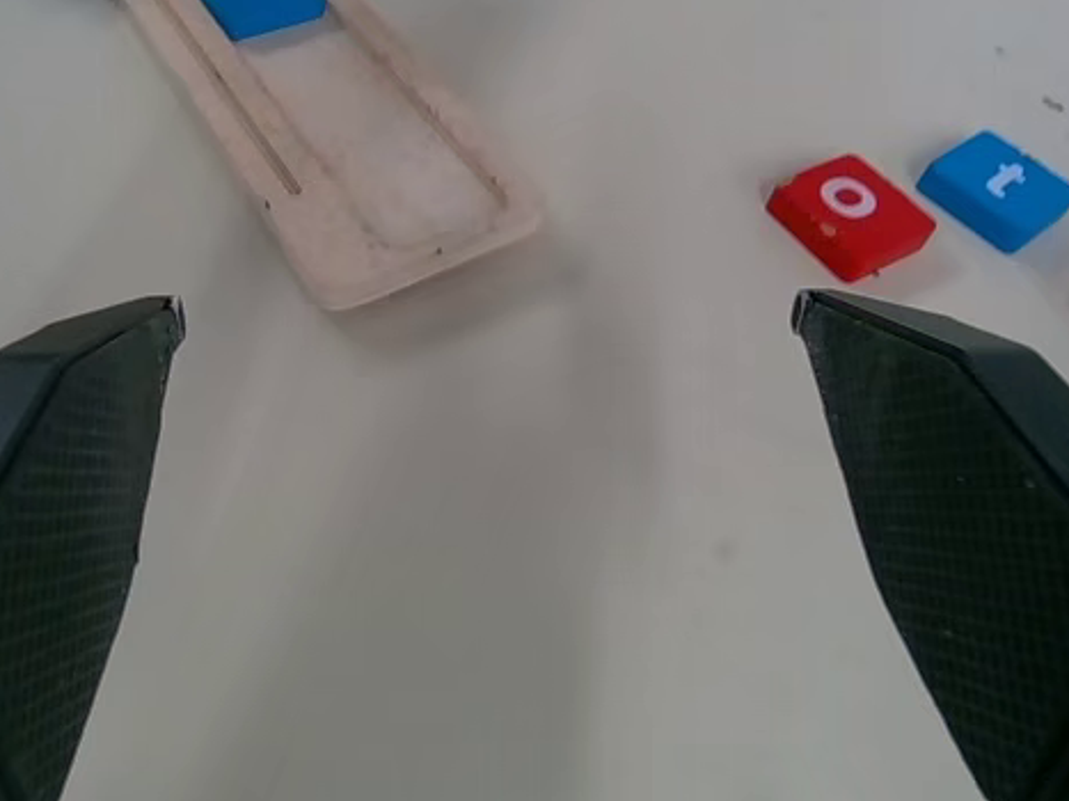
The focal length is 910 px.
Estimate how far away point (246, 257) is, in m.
0.21
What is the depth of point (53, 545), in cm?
6.9
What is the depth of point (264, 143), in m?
0.23
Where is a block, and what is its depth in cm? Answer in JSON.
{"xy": [841, 209], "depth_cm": 23.5}
